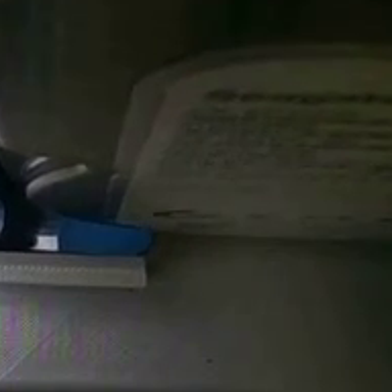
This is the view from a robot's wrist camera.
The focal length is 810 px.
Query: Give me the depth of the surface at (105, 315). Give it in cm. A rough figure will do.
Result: Approx. 16 cm
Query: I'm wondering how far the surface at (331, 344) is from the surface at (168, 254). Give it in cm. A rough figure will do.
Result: Approx. 4 cm
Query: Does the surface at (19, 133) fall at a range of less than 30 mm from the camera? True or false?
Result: False
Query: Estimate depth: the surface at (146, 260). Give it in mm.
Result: Approx. 164 mm
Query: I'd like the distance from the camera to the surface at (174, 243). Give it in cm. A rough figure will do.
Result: Approx. 16 cm
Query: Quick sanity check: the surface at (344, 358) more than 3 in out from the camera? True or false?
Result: True
